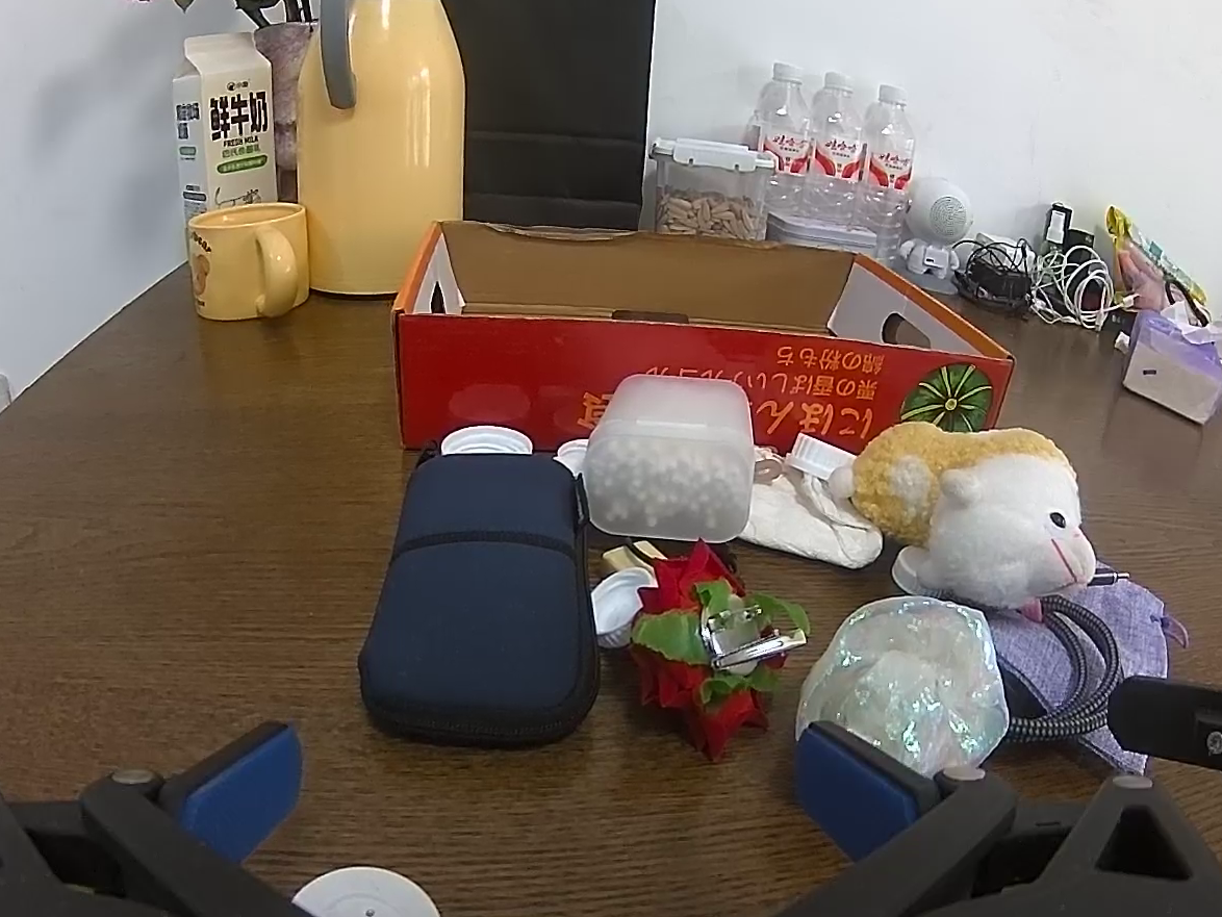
The white round cap located at 373,906 to the navy pouch located at 482,633, how far? Tell me briefly. Close to 9.4cm.
The yellow mug located at 251,266 — depth? Tell me briefly. Close to 51.8cm.
How far back from the lens is the cardboard box located at 511,328? Tell me briefly. Roughly 33.9cm from the viewpoint.
How wide do my fingers need to spread to hold the navy pouch located at 482,633? Tell me briefly. 6.8cm
Tell me which of the white round cap located at 373,906 and the navy pouch located at 482,633 sits nearer to the lens. Tell me briefly. It looks like the white round cap is nearer.
Judging from the image, how far is the yellow mug located at 251,266 from the cardboard box located at 511,328? Tell me briefly. My estimate is 29.0cm.
